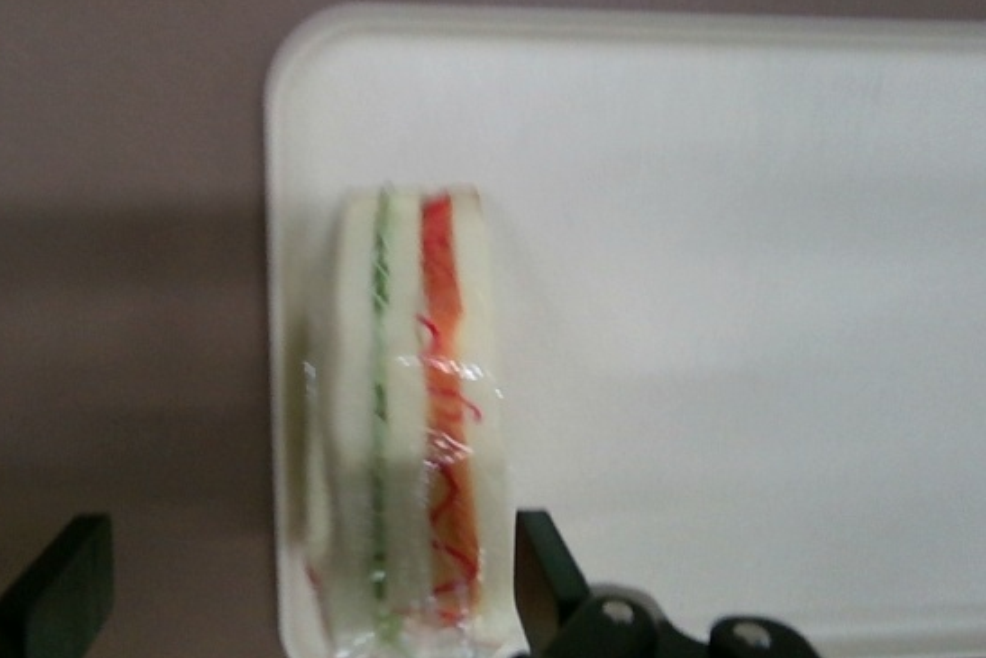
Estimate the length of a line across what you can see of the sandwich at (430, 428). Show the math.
Real size: about 5.4 cm
Opposite edges: (308, 439), (502, 422)
Apparent size = sqrt((502 - 308)^2 + (439 - 422)^2) = 195 px
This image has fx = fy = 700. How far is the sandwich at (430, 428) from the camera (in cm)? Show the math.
Distance from the camera = focal length * real size / apparent size = 700 * 5.4 / 195 = 19.4 cm
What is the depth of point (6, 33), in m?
0.242
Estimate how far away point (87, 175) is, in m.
0.251
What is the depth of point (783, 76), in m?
0.267
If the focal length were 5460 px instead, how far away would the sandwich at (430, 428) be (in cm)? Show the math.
Distance from the camera = focal length * real size / apparent size = 5460 * 5.4 / 195 = 151.2 cm
